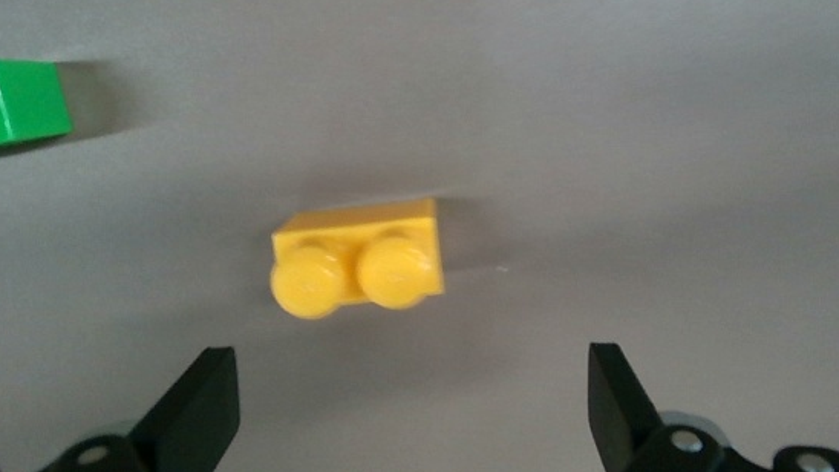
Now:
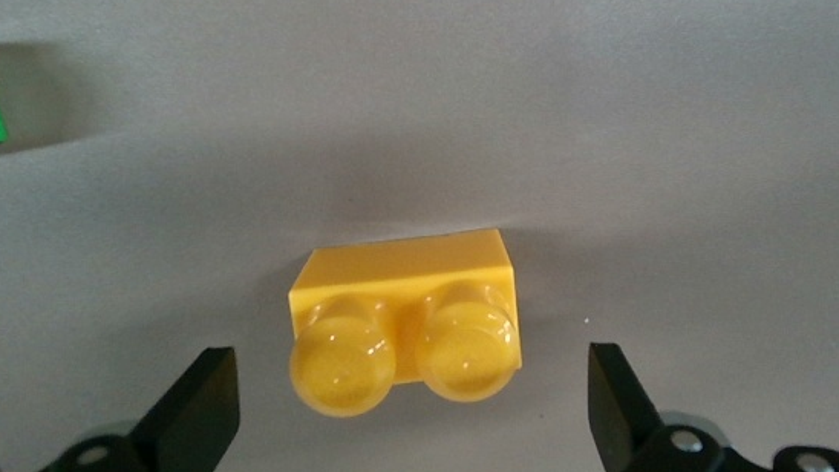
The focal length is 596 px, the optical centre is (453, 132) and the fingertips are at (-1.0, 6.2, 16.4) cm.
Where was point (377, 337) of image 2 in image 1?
[332, 261]
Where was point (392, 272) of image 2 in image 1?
[348, 222]
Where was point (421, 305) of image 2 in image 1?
[366, 243]
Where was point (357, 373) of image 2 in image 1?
[317, 283]
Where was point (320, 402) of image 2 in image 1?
[291, 302]
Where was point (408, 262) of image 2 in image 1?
[360, 218]
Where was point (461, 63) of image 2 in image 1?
[402, 73]
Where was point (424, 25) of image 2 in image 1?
[376, 46]
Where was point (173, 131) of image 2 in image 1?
[192, 124]
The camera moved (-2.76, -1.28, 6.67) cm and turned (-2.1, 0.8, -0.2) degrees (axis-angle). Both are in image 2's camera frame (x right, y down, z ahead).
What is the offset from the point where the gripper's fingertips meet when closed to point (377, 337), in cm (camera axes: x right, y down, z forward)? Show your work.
In image 1: (332, 261)
Lens distortion: small
With the camera's turn undone = (332, 261) rotated by (2.1, -0.8, 0.2) degrees = (324, 238)
Parallax in y = 238 - 337 = -99 px
Pixels from centre = 238 - 132 = 106 px
Depth = (focal length * move down - pixels from centre * move ahead) / parallax = (596 * (-1.28) - 106 * 6.67) / (-99) = (-762.88 - 707.02) / (-99) = -1469.9 / (-99) = 14.8 cm
Right of the camera = (x - centre x) * depth / focal length = (377 - 453) * 14.8 / 596 = -1.9 cm
Down from the camera = (y - centre y) * depth / focal length = (337 - 132) * 14.8 / 596 = 5.1 cm
Offset = (right, down, depth) - fingertips = (-1.9, 5.1, 14.8) - (-1.0, 6.2, 16.4) = (-0.9, -1.1, -1.6) cm
Is that point where the fingertips would close? maybe
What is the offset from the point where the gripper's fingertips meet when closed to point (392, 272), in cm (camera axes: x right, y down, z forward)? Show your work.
In image 1: (348, 222)
Lens distortion: small
With the camera's turn undone = (348, 222) rotated by (2.1, -0.8, 0.2) degrees = (340, 200)
Parallax in y = 200 - 272 = -72 px
Pixels from centre = 200 - 132 = 68 px
Depth = (focal length * move down - pixels from centre * move ahead) / parallax = (596 * (-1.28) - 68 * 6.67) / (-72) = (-762.88 - 453.56) / (-72) = -1216.44 / (-72) = 16.9 cm
Right of the camera = (x - centre x) * depth / focal length = (392 - 453) * 16.9 / 596 = -1.7 cm
Down from the camera = (y - centre y) * depth / focal length = (272 - 132) * 16.9 / 596 = 4.0 cm
Offset = (right, down, depth) - fingertips = (-1.7, 4.0, 16.9) - (-1.0, 6.2, 16.4) = (-0.7, -2.2, 0.5) cm
Is that point where the fingertips would close? no
